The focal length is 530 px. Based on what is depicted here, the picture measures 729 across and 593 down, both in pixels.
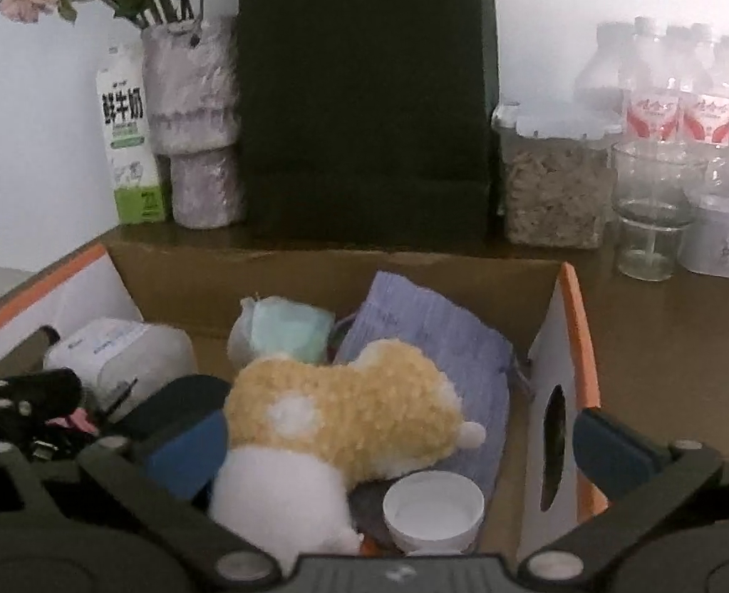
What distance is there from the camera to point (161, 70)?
51.5 centimetres

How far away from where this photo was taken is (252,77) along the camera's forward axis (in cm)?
49.8

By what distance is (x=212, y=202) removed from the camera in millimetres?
593

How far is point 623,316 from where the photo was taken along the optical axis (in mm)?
365

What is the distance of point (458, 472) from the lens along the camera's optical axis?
22.9 centimetres

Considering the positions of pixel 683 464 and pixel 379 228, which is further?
pixel 379 228

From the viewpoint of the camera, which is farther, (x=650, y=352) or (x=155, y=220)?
(x=155, y=220)

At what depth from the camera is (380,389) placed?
211 millimetres

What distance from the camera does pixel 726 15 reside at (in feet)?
1.313

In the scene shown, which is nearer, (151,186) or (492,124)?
(492,124)

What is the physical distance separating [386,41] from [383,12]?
2.8 centimetres

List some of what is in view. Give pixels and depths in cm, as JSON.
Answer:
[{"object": "white jar", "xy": [434, 508], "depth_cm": 20.2}, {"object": "bottles", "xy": [696, 120], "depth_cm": 42.5}]

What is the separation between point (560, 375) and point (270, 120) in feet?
1.313

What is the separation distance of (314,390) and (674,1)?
1.718 feet

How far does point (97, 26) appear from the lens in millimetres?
650

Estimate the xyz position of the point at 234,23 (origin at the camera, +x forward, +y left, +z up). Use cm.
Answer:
(51.2, 14.6, 29.4)

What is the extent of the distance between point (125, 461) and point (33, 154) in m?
0.963

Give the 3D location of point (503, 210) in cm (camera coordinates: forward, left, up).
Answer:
(49.0, -13.2, 8.2)
